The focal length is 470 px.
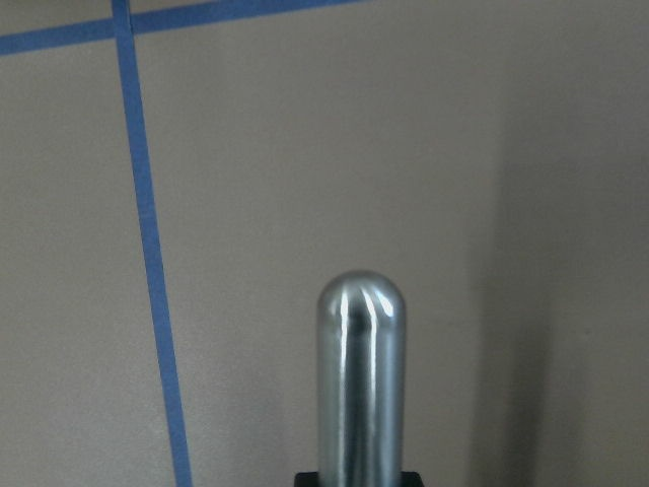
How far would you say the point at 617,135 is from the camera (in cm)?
19.6

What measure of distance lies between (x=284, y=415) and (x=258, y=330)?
46 mm

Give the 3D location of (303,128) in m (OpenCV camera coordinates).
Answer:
(-0.010, -0.055, 0.219)

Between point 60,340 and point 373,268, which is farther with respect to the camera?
point 60,340

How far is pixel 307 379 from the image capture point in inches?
9.28

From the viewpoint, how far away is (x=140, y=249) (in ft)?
0.798

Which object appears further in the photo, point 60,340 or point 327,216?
point 60,340

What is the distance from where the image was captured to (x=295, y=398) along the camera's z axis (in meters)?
0.238

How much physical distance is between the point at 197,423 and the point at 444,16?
0.233m

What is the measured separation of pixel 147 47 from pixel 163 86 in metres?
0.020

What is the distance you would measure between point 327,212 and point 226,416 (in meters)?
0.121

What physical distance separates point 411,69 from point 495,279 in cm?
10.1

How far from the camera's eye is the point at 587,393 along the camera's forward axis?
21.4 cm

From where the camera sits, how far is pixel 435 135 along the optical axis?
20.9cm

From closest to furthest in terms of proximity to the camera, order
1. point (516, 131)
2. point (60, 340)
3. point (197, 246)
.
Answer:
1. point (516, 131)
2. point (197, 246)
3. point (60, 340)

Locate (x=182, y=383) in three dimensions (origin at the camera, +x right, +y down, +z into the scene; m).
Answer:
(-0.076, 0.073, 0.250)

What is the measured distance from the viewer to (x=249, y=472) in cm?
25.0

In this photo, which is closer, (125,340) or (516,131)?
(516,131)

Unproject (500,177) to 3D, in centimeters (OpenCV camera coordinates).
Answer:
(7.7, -3.0, 20.7)

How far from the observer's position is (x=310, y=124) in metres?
0.218

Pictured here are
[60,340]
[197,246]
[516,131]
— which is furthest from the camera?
[60,340]

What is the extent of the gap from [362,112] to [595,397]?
16.7 cm

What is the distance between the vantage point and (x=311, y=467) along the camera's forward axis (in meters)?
0.244
